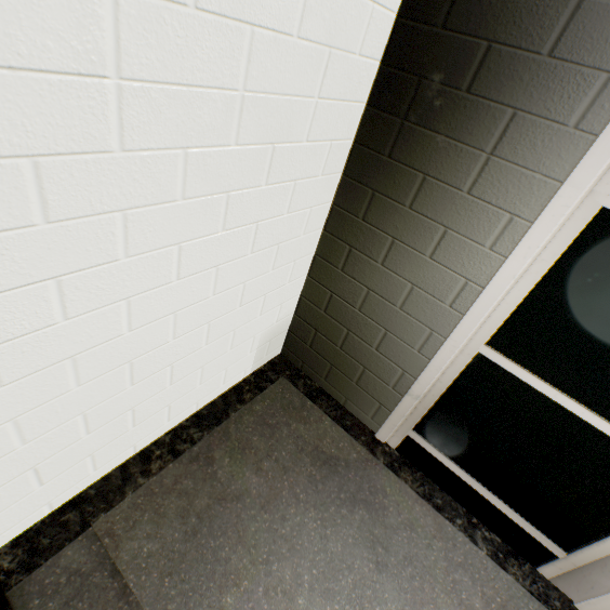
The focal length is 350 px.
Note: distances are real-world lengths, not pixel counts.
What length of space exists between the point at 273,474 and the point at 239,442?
0.26 meters

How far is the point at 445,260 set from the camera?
1.67 m

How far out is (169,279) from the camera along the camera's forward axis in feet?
4.19

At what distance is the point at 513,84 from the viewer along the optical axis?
1.29 meters

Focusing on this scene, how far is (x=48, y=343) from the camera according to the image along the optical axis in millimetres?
1027

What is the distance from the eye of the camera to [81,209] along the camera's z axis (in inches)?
34.4

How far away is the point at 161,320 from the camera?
1380mm

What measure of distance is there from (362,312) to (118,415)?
138 cm

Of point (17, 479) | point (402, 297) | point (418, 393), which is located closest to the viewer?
point (17, 479)

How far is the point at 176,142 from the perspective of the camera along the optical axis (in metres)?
0.98

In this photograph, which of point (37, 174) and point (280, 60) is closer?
point (37, 174)

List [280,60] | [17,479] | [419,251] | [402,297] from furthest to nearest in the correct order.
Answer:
[402,297] > [419,251] > [17,479] > [280,60]

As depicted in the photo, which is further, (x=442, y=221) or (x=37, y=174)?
(x=442, y=221)

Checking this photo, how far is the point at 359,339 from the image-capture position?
2.16 meters

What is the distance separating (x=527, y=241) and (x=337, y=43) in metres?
1.06

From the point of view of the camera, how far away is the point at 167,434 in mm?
1956

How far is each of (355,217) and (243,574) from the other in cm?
180

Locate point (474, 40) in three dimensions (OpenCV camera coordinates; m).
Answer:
(0.63, -0.99, 1.31)

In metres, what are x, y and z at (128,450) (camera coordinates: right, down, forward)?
(-0.91, 0.75, 1.76)

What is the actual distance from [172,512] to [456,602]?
1.46 metres

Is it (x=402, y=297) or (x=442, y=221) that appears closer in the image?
(x=442, y=221)

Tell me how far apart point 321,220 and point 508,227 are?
907 mm

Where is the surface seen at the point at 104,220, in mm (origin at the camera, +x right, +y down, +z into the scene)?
(-564, -239, 941)
